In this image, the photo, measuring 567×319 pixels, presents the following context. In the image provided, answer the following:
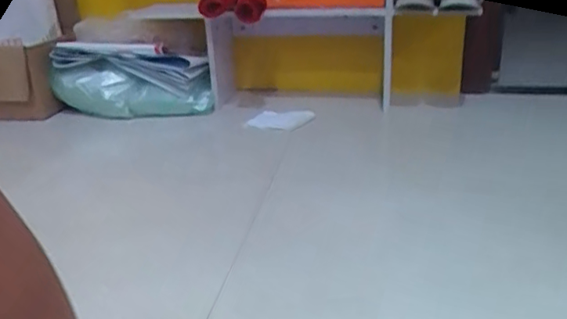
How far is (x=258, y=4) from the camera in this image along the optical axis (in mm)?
1484

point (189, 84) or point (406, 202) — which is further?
point (189, 84)

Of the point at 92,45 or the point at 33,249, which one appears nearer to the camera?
the point at 33,249

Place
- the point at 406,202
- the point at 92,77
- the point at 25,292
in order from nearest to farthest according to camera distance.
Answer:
the point at 25,292 < the point at 406,202 < the point at 92,77

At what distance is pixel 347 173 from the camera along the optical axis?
1.176 meters

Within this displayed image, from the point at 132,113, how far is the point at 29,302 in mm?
1330

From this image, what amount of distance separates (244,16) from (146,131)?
0.437 meters

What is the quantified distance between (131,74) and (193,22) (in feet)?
0.768

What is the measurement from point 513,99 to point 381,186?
1.219 metres

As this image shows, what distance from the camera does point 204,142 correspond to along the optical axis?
5.010ft

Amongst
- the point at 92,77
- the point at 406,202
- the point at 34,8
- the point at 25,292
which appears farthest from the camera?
the point at 34,8

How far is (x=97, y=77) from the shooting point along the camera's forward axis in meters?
1.545

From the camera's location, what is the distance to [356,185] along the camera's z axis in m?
1.149

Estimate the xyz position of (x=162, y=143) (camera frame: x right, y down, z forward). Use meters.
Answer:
(-0.347, -0.046, 1.563)

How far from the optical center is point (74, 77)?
1.558 m

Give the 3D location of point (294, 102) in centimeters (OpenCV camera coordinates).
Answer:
(3.6, -17.8, 170.9)

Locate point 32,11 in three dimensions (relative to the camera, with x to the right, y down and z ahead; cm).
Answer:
(-81.1, -48.0, 176.0)

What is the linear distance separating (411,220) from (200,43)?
2.928ft

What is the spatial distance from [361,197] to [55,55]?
39.93 inches

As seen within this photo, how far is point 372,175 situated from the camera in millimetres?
1136

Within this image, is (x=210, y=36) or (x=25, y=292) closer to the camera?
(x=25, y=292)

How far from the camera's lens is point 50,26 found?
5.619ft

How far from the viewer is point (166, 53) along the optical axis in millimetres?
1565
